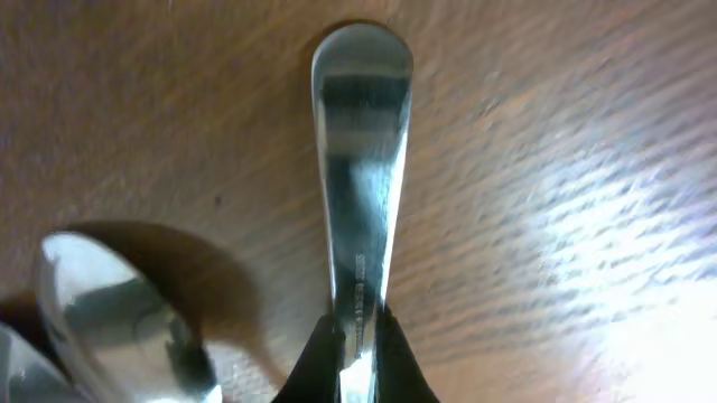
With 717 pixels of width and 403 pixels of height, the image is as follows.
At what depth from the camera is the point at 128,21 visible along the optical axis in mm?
72

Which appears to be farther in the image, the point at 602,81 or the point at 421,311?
the point at 421,311

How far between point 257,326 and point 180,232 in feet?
0.109

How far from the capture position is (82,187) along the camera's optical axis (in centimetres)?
8.7

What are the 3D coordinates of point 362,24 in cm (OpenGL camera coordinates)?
(0.1, 3.3, -6.9)

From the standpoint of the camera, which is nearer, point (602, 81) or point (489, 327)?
point (602, 81)

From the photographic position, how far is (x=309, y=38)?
7.0 cm

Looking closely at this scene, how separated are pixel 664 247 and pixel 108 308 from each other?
0.140 metres

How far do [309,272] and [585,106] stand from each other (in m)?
0.071

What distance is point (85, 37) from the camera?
2.89 inches

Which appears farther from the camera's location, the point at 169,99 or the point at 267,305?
the point at 267,305

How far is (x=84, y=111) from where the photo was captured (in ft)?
0.261

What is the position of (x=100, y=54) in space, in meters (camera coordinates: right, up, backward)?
(-0.053, 0.030, -0.075)

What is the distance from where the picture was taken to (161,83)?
2.99 inches

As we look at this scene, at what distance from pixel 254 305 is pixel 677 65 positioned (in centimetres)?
10.7

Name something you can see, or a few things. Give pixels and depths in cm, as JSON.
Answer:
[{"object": "spoon bowl", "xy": [106, 325], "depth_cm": 9.8}, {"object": "flat utensil handle", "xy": [361, 168], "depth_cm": 7.9}]

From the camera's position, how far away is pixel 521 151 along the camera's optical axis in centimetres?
7.6

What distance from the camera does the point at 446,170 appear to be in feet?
0.259
